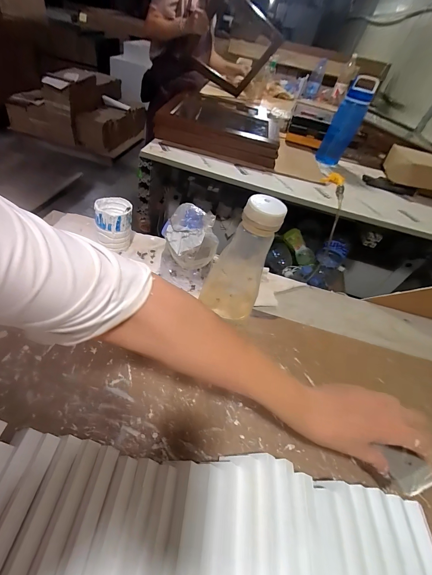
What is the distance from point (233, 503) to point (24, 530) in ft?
0.609

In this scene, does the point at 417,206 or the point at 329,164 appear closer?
the point at 417,206

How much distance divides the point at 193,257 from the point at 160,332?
0.252m

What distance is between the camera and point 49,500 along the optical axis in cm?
21.0

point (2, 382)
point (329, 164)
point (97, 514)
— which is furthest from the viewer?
point (329, 164)

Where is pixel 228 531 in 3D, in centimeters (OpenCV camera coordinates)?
(0.9, 22.4, 23.5)

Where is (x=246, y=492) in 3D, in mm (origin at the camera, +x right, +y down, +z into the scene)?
(26, 205, 262)

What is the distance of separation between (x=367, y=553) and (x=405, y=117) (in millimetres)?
2311

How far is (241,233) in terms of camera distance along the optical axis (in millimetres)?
314

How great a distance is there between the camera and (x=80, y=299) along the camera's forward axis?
18.6 centimetres

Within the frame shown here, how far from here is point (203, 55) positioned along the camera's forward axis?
1.699 m

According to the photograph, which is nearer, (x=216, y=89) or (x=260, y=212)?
(x=260, y=212)

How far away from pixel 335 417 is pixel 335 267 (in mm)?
1098

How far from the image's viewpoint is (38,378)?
11.95 inches

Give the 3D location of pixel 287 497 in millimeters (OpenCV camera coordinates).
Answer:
(67, 213, 271)

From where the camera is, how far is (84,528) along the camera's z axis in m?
0.204

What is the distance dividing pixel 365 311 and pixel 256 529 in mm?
456

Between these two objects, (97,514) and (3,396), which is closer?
(97,514)

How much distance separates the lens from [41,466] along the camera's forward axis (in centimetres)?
22.3

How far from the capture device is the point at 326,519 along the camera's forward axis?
0.877ft

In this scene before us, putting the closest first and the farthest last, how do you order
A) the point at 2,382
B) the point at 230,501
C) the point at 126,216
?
the point at 230,501
the point at 2,382
the point at 126,216

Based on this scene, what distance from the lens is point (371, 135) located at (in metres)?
1.465

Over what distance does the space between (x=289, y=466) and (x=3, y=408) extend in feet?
1.058
